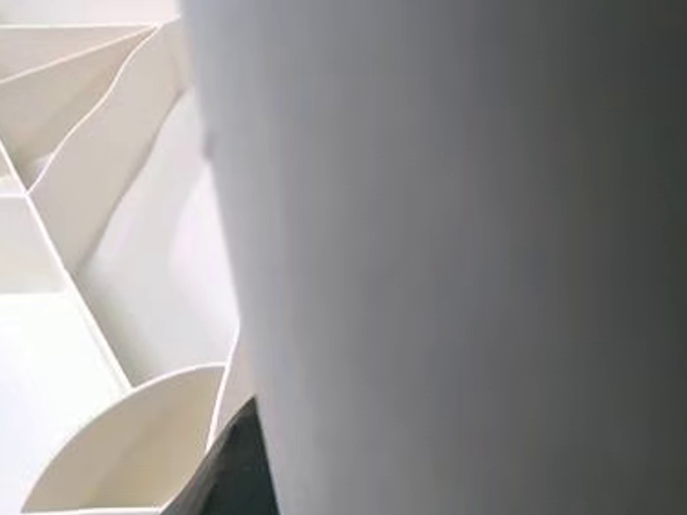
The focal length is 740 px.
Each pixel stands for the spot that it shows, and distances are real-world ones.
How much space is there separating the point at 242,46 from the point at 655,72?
2.8 centimetres

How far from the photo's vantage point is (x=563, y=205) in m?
0.044

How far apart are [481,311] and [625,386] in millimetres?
11

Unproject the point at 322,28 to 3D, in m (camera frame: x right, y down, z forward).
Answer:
(-0.001, -0.014, 0.048)

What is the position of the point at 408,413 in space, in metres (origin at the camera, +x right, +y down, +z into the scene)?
(0.005, 0.011, 0.053)

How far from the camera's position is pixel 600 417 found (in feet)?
0.157

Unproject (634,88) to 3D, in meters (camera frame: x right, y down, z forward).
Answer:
(0.016, -0.010, 0.041)

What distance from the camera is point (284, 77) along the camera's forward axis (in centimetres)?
5.1

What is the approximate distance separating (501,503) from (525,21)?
0.109ft

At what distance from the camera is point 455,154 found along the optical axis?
0.045m

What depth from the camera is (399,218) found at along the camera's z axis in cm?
4.9

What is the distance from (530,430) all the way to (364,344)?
1.3cm

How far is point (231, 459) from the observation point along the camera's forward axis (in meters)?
0.071

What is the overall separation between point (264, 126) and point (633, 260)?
0.090 feet

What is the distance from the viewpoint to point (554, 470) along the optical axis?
1.97 inches

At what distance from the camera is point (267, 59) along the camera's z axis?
52 mm

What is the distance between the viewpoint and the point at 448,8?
4.3 centimetres
